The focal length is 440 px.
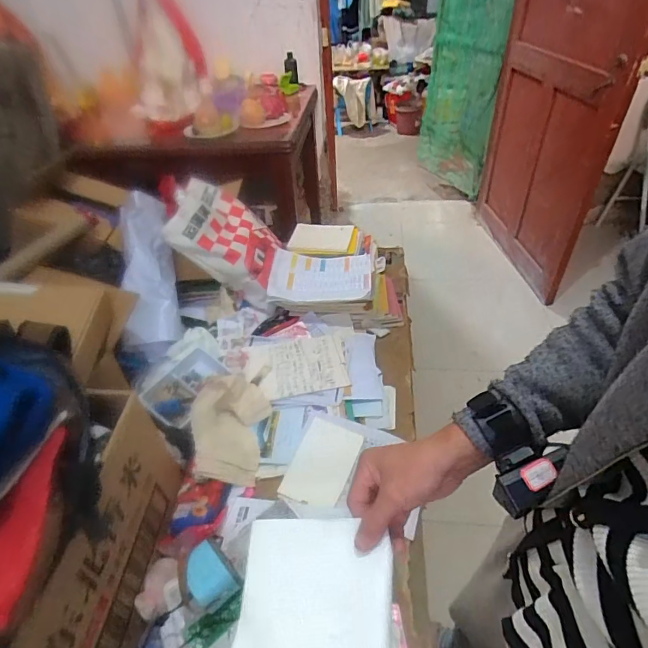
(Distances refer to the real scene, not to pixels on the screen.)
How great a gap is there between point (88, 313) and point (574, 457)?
3.759 ft

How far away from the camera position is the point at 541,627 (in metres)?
0.323

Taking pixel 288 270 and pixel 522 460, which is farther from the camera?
pixel 288 270

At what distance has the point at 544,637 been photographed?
319 mm

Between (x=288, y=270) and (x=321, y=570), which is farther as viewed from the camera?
(x=288, y=270)

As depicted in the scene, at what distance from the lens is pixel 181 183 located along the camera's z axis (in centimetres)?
147.1

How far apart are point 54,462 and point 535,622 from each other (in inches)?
22.64

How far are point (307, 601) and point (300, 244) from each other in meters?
1.142

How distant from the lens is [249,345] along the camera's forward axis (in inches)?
48.50

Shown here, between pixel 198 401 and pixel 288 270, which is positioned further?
pixel 288 270

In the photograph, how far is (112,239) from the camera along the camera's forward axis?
1.344 m

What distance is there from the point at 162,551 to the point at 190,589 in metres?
0.161

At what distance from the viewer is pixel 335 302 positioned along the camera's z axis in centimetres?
123.6

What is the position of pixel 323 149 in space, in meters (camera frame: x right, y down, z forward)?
(-0.005, -1.075, 2.677)

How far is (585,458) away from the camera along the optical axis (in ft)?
0.917

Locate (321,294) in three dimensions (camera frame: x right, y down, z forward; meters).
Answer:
(-0.007, -0.086, 1.266)

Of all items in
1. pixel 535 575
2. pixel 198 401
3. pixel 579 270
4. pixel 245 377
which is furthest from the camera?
pixel 579 270

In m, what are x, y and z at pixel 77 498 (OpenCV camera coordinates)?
(-0.327, 0.232, 0.579)

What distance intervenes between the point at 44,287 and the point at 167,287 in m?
0.322

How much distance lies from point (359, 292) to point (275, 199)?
135.9 centimetres

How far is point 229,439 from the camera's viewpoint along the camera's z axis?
993 mm

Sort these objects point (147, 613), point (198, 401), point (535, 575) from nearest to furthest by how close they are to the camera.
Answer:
point (535, 575)
point (147, 613)
point (198, 401)

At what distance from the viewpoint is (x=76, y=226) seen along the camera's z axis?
1.274m
